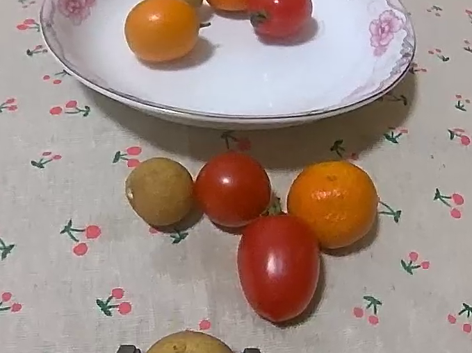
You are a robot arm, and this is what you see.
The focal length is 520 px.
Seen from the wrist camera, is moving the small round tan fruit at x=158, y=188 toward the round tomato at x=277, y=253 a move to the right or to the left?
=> right
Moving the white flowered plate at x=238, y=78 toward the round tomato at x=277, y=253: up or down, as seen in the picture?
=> down
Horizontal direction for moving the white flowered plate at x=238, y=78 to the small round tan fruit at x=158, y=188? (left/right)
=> left
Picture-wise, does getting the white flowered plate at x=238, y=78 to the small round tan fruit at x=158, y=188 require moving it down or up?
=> down
